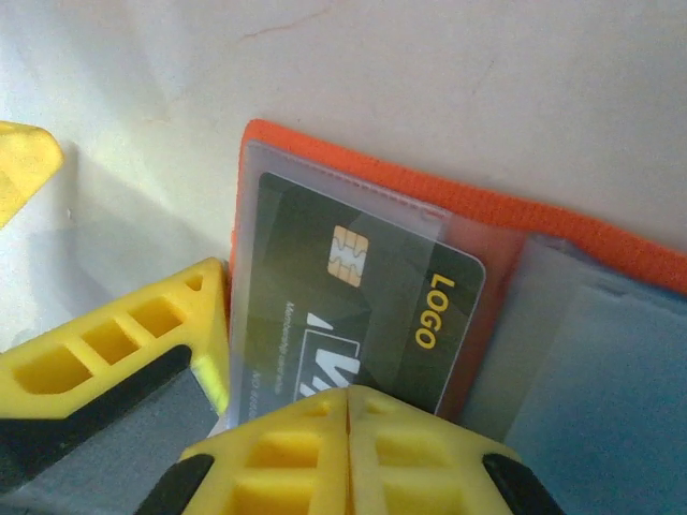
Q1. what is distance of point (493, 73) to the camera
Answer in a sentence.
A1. Measured from the camera, point (493, 73) is 70 mm away.

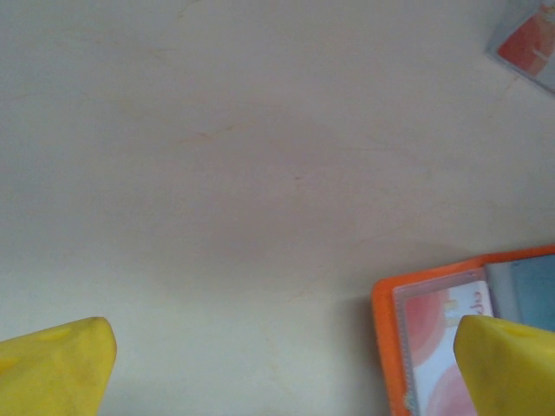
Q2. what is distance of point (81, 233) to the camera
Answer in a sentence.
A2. Measured from the camera, point (81, 233) is 156 mm away.

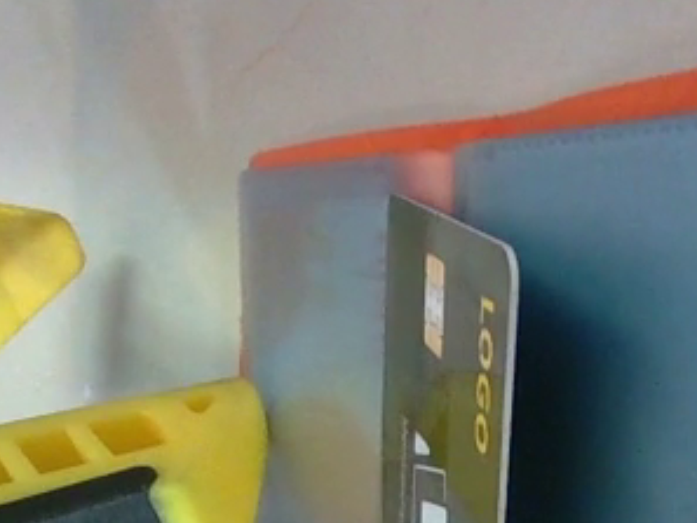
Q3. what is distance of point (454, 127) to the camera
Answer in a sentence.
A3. Measured from the camera, point (454, 127) is 130 mm away.

